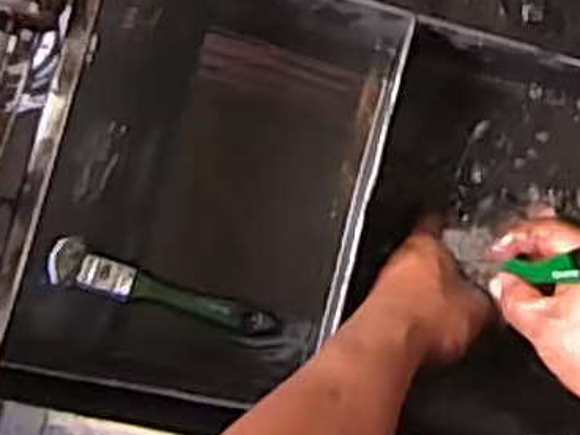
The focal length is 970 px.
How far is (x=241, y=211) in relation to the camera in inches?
31.65

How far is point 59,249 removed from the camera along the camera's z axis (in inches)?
28.50

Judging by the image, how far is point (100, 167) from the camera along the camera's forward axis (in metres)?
0.898

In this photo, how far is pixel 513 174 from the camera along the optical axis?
28.30 inches

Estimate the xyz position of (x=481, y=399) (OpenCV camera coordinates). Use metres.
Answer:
(0.143, 0.135, 0.716)

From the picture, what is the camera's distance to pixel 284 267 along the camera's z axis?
31.88 inches

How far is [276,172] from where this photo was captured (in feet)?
2.646

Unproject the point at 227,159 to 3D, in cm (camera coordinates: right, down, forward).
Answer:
(-4.5, -4.7, 80.6)

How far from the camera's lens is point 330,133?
0.813 m

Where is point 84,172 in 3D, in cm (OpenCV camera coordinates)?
(-16.9, -4.0, 89.1)

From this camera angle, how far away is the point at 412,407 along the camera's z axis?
69.0cm

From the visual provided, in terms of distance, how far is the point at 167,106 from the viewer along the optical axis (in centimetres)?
90.8
